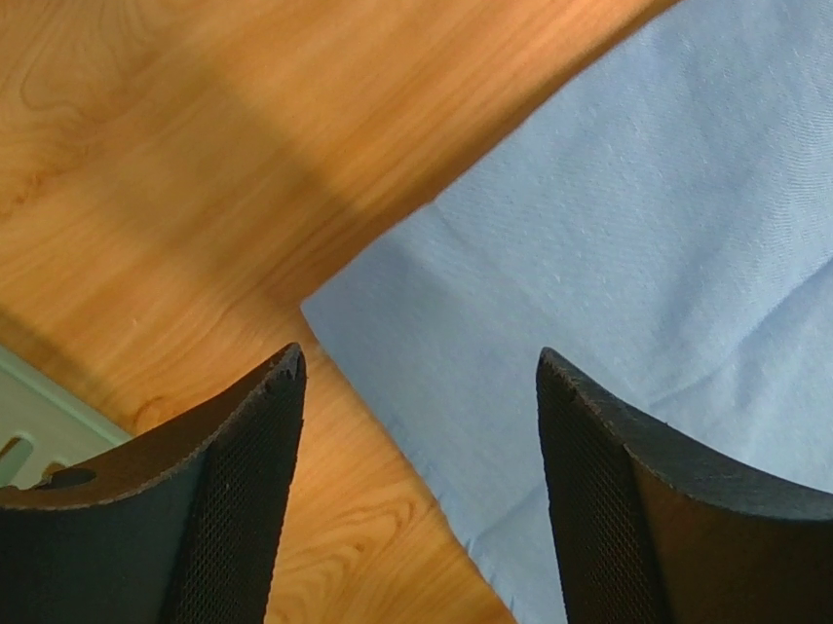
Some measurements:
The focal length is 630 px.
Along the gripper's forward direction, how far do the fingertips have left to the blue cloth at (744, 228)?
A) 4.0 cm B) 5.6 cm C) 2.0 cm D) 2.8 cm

B

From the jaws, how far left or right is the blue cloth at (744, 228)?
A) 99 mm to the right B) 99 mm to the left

A

